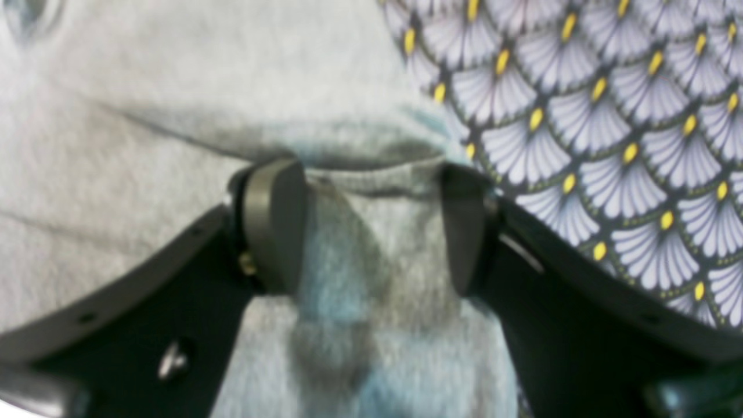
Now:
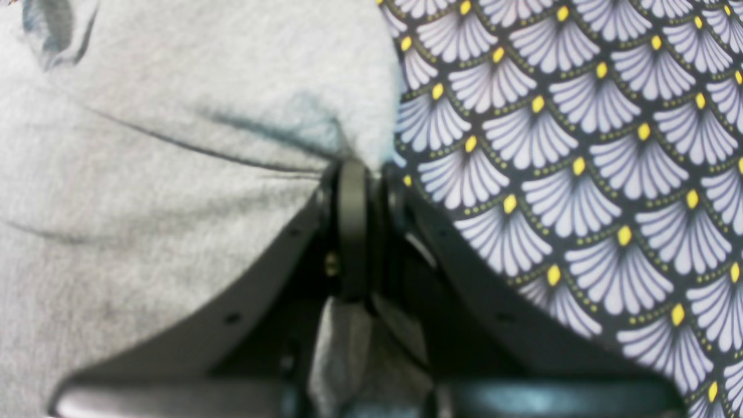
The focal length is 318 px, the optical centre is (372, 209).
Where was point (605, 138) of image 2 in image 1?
[595, 156]
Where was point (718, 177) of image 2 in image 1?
[695, 200]
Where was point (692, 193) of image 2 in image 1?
[669, 214]
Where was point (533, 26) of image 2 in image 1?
[538, 34]
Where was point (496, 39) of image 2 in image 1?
[500, 43]
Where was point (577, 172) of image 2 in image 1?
[566, 188]
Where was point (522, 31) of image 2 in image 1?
[527, 38]
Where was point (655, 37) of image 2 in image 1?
[656, 54]
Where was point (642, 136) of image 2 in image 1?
[631, 156]
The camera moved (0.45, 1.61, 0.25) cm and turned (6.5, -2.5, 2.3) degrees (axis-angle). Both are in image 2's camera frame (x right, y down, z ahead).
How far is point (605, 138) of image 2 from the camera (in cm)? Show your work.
Match in image 1: (595, 156)
Lens distortion: small
Without the rotation = (595, 156) rotated by (-6.5, 2.5, -2.3) degrees = (611, 182)
Parallax in y = 182 - 138 = 44 px
Pixels from centre = 182 - 209 = -27 px
Depth = (focal length * move down - pixels from centre * move ahead) / parallax = (318 * 1.61 - (-27) * 0.25) / 44 = (511.98 - (-6.75)) / 44 = 518.73 / 44 = 11.8 cm
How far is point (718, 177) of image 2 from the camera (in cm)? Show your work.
Match in image 1: (695, 200)
Lens distortion: small
Without the rotation = (695, 200) rotated by (-6.5, 2.5, -2.3) degrees = (725, 223)
Parallax in y = 223 - 177 = 46 px
Pixels from centre = 223 - 209 = 14 px
Depth = (focal length * move down - pixels from centre * move ahead) / parallax = (318 * 1.61 - 14 * 0.25) / 46 = (511.98 - 3.5) / 46 = 508.48 / 46 = 11.1 cm
